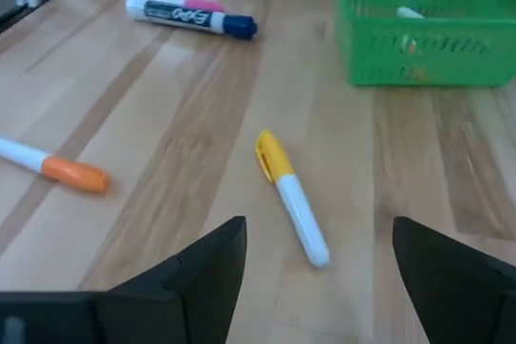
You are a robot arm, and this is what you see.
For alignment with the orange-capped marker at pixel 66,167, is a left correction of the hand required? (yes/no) Yes
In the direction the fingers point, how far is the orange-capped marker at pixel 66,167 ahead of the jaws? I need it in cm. Something like 6.1 centimetres.
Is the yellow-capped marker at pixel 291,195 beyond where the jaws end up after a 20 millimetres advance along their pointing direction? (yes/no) Yes
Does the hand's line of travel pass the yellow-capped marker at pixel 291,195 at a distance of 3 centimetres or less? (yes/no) Yes
